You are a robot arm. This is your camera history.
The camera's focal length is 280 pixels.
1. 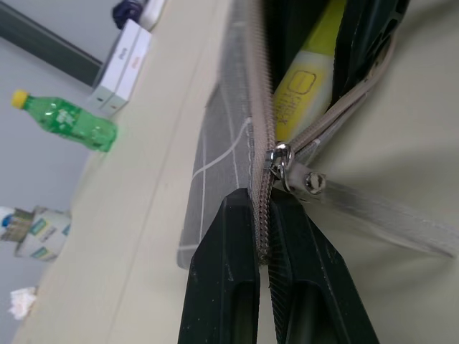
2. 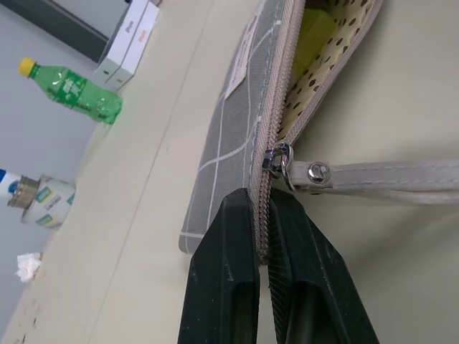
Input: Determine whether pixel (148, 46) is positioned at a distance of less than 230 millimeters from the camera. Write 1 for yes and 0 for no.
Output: 0
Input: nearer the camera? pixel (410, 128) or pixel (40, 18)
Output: Of the two, pixel (410, 128) and pixel (40, 18), the one nearest the camera is pixel (410, 128).
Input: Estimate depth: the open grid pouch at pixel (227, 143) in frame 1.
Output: The z-distance from the camera to the open grid pouch at pixel (227, 143) in frame 1 is 125 millimeters.
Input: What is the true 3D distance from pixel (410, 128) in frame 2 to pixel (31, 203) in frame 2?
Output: The distance from pixel (410, 128) in frame 2 to pixel (31, 203) in frame 2 is 542 millimeters.
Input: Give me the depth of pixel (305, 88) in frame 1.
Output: The range from the camera to pixel (305, 88) in frame 1 is 120 millimeters.
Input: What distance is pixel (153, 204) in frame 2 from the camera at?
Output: Pixel (153, 204) in frame 2 appears at a camera distance of 260 millimeters.
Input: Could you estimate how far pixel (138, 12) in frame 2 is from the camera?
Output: Pixel (138, 12) in frame 2 is at a depth of 531 millimeters.
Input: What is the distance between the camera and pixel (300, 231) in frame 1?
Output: Pixel (300, 231) in frame 1 is at a depth of 70 millimeters.
